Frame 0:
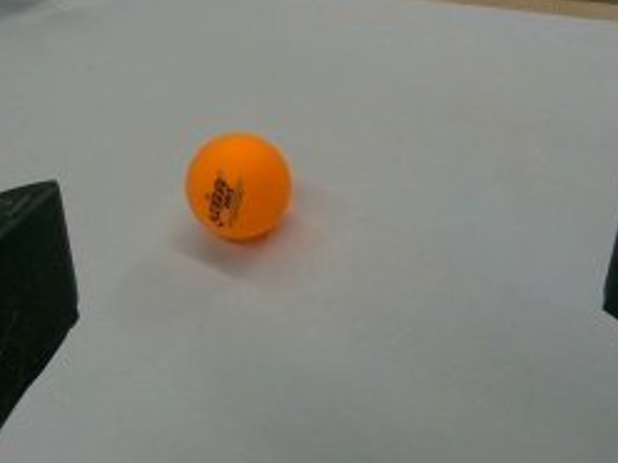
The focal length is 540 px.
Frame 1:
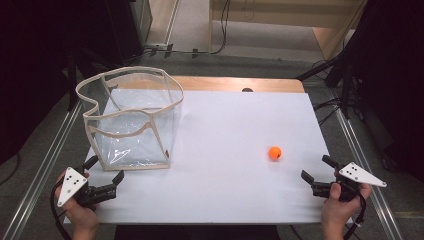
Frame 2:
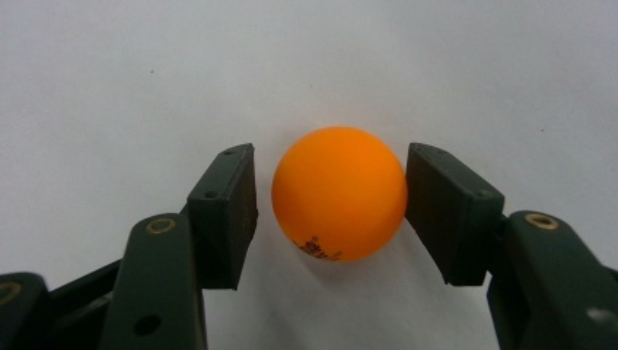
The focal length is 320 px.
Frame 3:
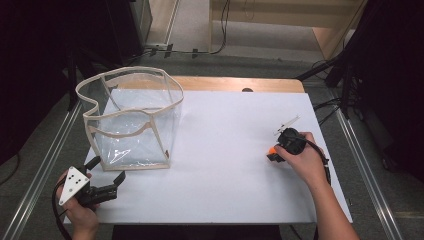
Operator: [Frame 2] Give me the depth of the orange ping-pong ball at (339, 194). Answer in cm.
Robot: Roughly 7.8 centimetres from the viewpoint.
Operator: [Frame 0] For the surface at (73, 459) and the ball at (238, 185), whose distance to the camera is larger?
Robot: It's the ball at (238, 185).
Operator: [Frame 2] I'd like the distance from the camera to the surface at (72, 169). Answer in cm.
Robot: The surface at (72, 169) sits about 12.1 centimetres away.
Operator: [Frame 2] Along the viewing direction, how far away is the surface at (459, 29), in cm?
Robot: I'd estimate 11.8 centimetres.
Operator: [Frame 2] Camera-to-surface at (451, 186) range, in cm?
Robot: About 7.4 centimetres.
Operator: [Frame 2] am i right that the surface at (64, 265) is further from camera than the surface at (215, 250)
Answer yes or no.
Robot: Yes
